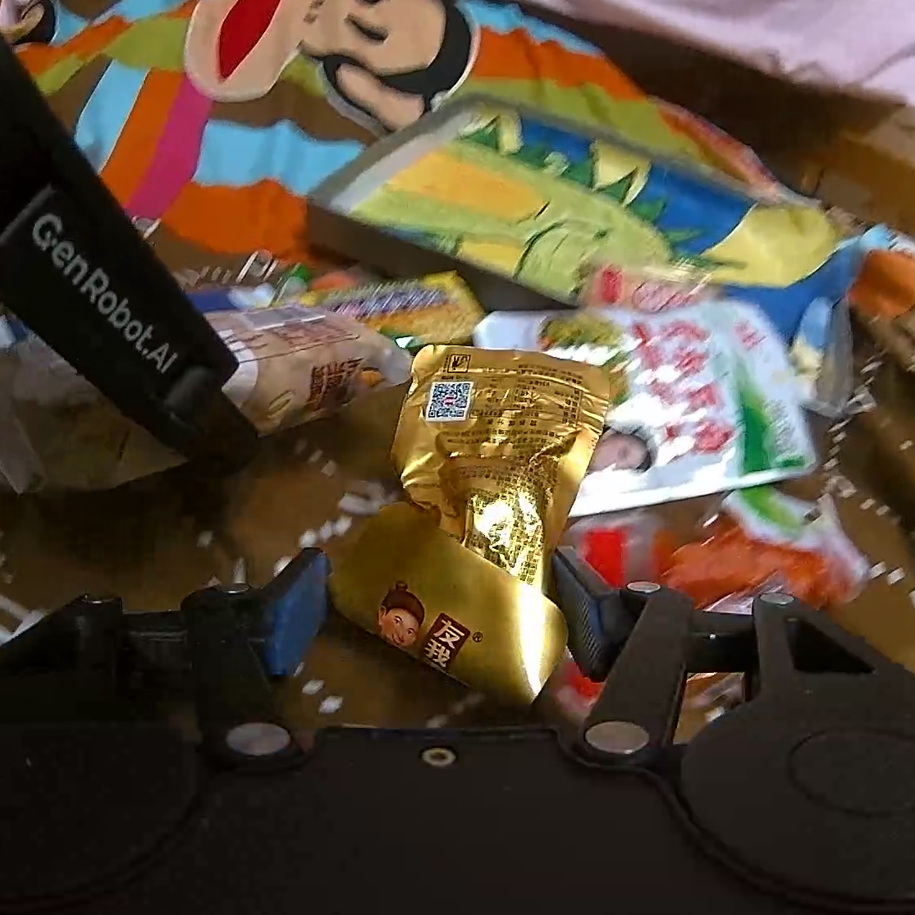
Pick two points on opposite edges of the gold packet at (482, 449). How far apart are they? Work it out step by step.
Physical span ≈ 5.2 cm
Edge pixels: (399, 422), (579, 482)
Span in pixels = √((579 - 399)² + (482 - 422)²) = 190 px
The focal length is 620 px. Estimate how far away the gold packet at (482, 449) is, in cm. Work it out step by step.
Depth = focal length × physical span / span in pixels = 620 × 5.2 / 190 = 17.0 cm
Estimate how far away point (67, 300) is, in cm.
6.7
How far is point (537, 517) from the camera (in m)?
0.14
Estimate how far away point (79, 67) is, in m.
0.46
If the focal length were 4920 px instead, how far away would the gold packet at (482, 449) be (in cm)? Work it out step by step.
Depth = focal length × physical span / span in pixels = 4920 × 5.2 / 190 = 134.7 cm
